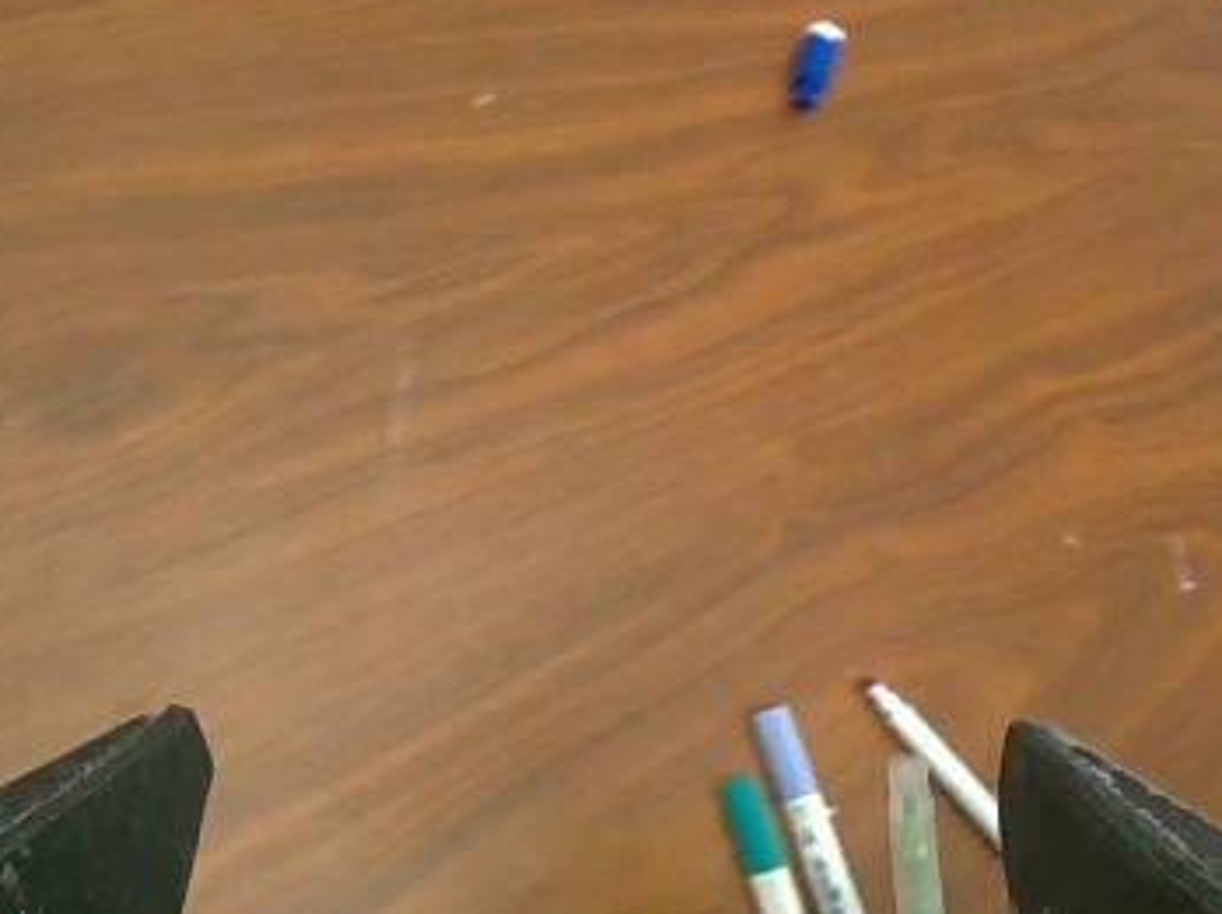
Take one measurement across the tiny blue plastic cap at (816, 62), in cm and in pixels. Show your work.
True span: about 3.8 cm
Opposite edges: (804, 114), (827, 22)
Span in pixels = sqrt((827 - 804)^2 + (114 - 22)^2) = 95 px
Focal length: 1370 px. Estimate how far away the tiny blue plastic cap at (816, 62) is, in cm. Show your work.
Distance from the camera = focal length * true span / span in pixels = 1370 * 3.8 / 95 = 54.8 cm
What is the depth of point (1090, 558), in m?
0.549
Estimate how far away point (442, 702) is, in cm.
40.9
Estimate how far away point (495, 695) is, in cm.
41.7
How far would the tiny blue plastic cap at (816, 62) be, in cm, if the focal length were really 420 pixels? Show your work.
Distance from the camera = focal length * true span / span in pixels = 420 * 3.8 / 95 = 16.8 cm
